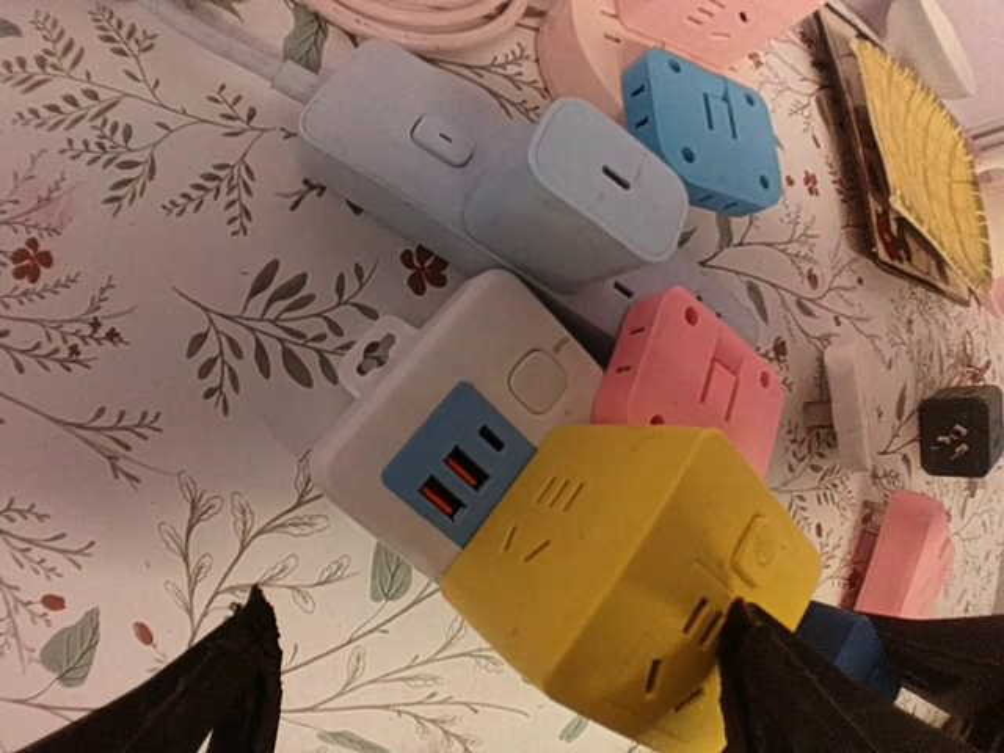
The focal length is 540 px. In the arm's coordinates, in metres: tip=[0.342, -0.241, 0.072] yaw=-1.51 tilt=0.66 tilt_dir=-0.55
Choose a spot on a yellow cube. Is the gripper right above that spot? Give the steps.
Yellow cube: pixel (601, 576)
Going straight down, the gripper lands at: (499, 639)
Offset right in the image ≈ 0.012 m
Offset up in the image ≈ 0.015 m
Image right, in the arm's axes = (cos(yaw), sin(yaw)) = (cos(-1.51), sin(-1.51)) = (0.061, -0.998)
Image up, in the arm's axes = (-sin(yaw), cos(yaw)) = (0.998, 0.061)
Move = offset right × image right + offset up × image up = 0.012 × (0.061, -0.998) + 0.015 × (0.998, 0.061) = (0.016, -0.011) m
Target = tip + move = (0.342, -0.241) + (0.016, -0.011) = (0.358, -0.252) m
Distance to move = √(0.016² + (-0.011)²) = 0.019 m
Lined up (within 0.02 m)? 0.019 < 0.02, so yes
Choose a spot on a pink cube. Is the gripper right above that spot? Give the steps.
Pink cube: pixel (681, 369)
Going straight down, the gripper lands at: (499, 639)
Offset right in the image ≈ 0.067 m
Offset up in the image ≈ 0.055 m
Image right, in the arm's axes = (cos(yaw), sin(yaw)) = (cos(-1.51), sin(-1.51)) = (0.061, -0.998)
Image up, in the arm's axes = (-sin(yaw), cos(yaw)) = (0.998, 0.061)
Move = offset right × image right + offset up × image up = 0.067 × (0.061, -0.998) + 0.055 × (0.998, 0.061) = (0.059, -0.064) m
Target = tip + move = (0.342, -0.241) + (0.059, -0.064) = (0.401, -0.305) m
Distance to move = √(0.059² + (-0.064)²) = 0.087 m
Lined up (within 0.02 m)? 0.087 ≥ 0.02, so no
